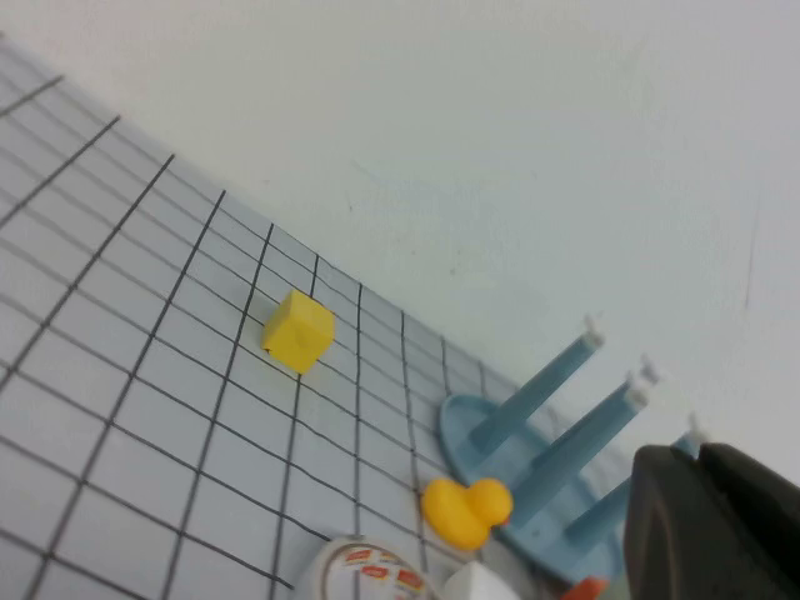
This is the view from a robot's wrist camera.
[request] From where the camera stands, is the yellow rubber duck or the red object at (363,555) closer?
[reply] red object
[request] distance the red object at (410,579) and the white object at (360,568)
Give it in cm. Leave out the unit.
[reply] 2.8
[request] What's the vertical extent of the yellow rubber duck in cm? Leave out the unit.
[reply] 4.5
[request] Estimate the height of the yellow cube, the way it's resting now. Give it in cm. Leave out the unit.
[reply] 3.7
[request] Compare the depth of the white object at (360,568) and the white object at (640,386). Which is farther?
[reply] white object at (640,386)
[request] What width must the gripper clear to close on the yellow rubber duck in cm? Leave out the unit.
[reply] 4.8
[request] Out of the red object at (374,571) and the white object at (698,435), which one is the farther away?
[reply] white object
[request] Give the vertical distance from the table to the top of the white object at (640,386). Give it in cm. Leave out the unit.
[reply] 14.7
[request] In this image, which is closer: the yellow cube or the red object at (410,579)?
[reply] red object
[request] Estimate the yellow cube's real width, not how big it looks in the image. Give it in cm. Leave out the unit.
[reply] 4.4
